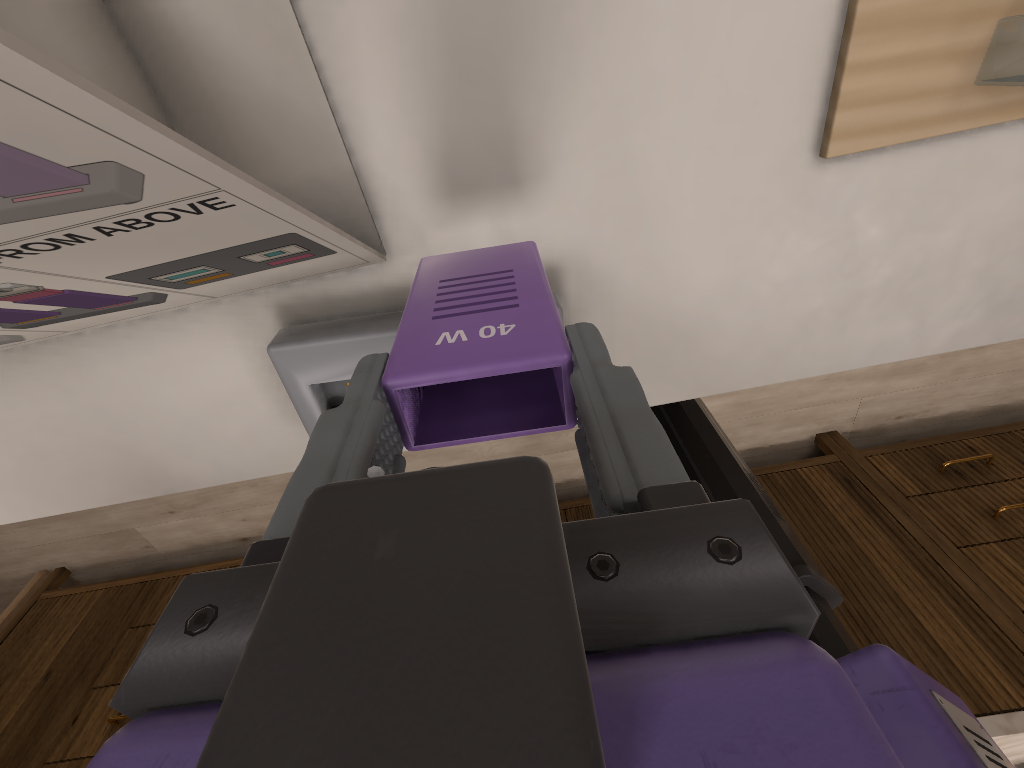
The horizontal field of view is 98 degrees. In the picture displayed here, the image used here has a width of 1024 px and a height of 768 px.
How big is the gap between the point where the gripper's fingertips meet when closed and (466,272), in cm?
6.1

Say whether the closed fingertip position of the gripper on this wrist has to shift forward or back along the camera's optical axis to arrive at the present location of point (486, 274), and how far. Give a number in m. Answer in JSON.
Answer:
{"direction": "forward", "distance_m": 0.034}

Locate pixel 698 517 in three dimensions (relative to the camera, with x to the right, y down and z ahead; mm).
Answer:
(29, 21, 70)

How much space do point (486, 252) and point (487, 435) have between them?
0.10 m

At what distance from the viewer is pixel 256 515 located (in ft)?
5.32

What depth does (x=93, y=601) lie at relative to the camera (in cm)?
155.6

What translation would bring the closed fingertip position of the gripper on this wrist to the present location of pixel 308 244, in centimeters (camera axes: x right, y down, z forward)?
(-8.8, -6.3, 5.9)

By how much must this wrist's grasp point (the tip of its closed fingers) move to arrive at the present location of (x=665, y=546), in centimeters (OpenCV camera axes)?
(3.3, 2.8, -9.1)

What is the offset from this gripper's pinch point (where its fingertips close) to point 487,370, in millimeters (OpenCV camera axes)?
(3, 0, -24)

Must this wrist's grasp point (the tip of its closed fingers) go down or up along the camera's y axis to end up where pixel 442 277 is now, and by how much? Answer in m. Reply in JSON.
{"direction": "up", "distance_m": 0.043}

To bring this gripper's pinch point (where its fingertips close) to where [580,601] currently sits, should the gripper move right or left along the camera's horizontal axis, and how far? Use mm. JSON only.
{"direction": "right", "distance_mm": 20}

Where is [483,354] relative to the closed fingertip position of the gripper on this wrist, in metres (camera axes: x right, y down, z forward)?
(0.001, -0.005, -0.020)

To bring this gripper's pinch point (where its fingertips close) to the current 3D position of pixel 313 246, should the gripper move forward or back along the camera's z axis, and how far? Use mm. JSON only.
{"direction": "forward", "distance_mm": 64}

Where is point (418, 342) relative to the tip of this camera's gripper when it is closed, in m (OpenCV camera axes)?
(-0.021, -0.010, -0.007)

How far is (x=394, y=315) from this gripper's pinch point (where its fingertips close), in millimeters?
158

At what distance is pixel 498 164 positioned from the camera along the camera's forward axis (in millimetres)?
259

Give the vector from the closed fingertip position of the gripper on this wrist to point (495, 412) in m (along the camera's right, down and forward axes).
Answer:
(0.004, 0.014, 0.000)

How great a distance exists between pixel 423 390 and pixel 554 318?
0.195ft

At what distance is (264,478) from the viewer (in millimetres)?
1522

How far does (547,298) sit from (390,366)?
2.46 inches
